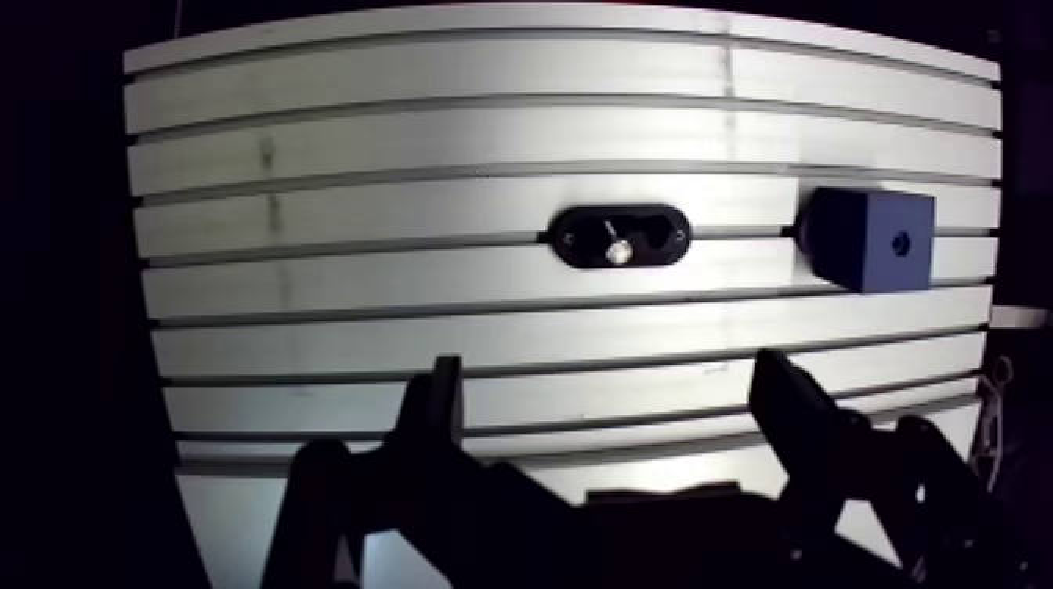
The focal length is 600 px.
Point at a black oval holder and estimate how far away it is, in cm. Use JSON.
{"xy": [658, 237], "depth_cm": 42.2}
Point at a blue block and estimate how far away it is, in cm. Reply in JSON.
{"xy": [859, 235], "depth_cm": 38.3}
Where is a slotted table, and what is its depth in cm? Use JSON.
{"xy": [394, 188], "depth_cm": 41.8}
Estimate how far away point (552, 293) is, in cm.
44.4
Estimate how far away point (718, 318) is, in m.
0.457
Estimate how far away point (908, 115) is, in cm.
42.6
